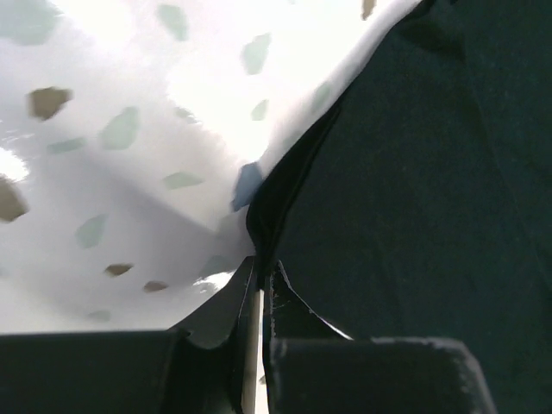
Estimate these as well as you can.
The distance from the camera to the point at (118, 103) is 112 mm.
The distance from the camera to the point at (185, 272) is 142 mm.
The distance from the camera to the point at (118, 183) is 120 mm.
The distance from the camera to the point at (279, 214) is 151 mm.
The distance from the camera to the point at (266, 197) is 147 mm.
